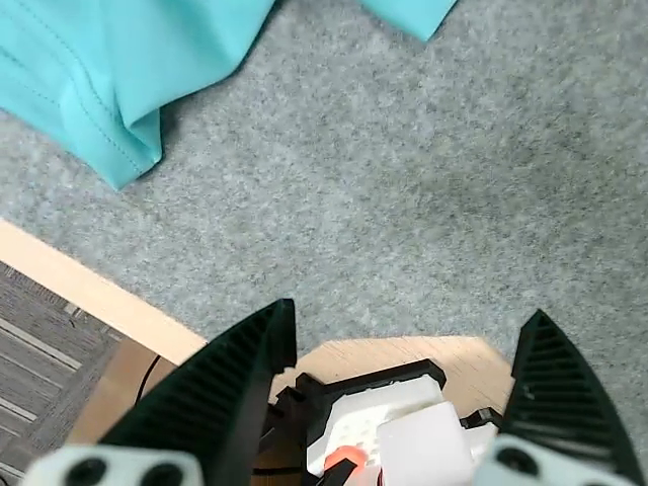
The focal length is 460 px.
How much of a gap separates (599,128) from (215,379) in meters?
0.188

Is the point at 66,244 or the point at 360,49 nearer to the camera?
the point at 360,49

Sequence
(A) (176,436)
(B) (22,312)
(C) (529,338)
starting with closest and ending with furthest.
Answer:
(A) (176,436)
(C) (529,338)
(B) (22,312)

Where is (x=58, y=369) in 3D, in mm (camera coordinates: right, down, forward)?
(-675, 345, 1232)

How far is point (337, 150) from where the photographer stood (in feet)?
0.650

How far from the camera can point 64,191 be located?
208 millimetres

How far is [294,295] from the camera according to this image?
9.11 inches

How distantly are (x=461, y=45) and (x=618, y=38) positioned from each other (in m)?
0.062

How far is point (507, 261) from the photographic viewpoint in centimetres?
22.3

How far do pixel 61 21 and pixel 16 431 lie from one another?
60.30 inches

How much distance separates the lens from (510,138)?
0.196 metres

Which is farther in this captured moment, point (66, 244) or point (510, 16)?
point (66, 244)

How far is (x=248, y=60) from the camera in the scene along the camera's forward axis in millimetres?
182

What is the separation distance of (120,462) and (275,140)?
0.145 meters

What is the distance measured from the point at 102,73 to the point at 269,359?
13.2cm

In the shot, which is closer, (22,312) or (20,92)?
(20,92)

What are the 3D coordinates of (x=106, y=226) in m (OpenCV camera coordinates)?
(-0.095, -0.006, 0.214)

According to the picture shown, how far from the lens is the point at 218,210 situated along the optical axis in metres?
0.210

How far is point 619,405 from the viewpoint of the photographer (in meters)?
0.266

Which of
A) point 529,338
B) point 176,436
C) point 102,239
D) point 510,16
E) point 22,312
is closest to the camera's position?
point 176,436

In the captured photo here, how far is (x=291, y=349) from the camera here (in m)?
0.127

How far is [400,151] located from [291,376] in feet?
0.481

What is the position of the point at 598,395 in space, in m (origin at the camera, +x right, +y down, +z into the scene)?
(0.056, 0.030, 0.090)
